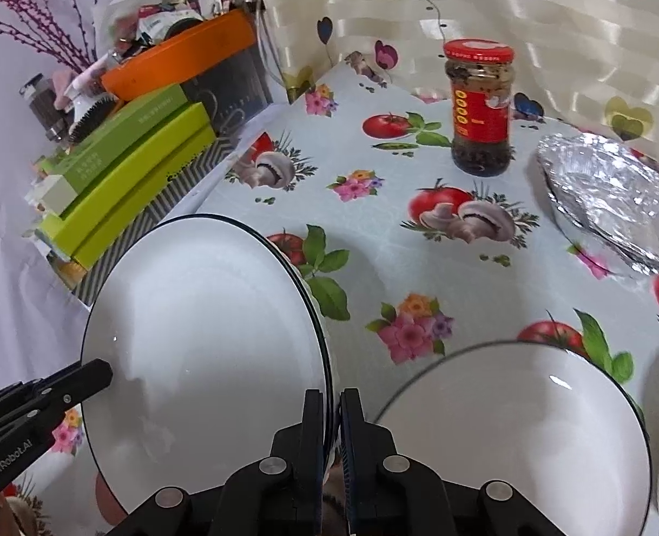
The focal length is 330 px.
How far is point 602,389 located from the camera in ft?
0.439

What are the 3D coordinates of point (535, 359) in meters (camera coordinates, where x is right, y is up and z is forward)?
(0.120, -0.049, 0.160)

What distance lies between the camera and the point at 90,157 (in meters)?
0.319

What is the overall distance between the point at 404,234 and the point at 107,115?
557mm

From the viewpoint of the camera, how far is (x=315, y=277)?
10.89 inches

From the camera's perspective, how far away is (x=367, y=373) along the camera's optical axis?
0.212 meters

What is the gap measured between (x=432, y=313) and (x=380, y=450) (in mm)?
160

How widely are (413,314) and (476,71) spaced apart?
0.709 feet

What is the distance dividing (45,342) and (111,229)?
2.748ft

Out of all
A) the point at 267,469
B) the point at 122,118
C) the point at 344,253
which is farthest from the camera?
the point at 122,118

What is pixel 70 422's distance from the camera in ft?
0.790

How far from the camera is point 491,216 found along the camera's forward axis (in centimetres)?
27.2

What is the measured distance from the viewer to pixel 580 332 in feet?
0.609

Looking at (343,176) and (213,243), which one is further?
(343,176)

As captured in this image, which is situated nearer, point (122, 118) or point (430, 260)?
point (430, 260)

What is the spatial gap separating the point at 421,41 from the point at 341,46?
0.126 meters

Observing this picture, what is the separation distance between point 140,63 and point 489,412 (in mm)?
598

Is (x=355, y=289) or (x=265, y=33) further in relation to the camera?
(x=265, y=33)

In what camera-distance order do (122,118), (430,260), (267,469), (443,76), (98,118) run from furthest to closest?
(98,118) > (443,76) > (122,118) > (430,260) > (267,469)

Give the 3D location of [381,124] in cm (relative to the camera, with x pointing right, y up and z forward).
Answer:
(7.0, 19.7, 42.2)

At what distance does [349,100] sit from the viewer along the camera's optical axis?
442 mm

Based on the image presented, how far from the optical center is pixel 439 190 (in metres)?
0.310

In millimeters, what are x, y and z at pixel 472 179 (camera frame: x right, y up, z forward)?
(145, 94, 312)
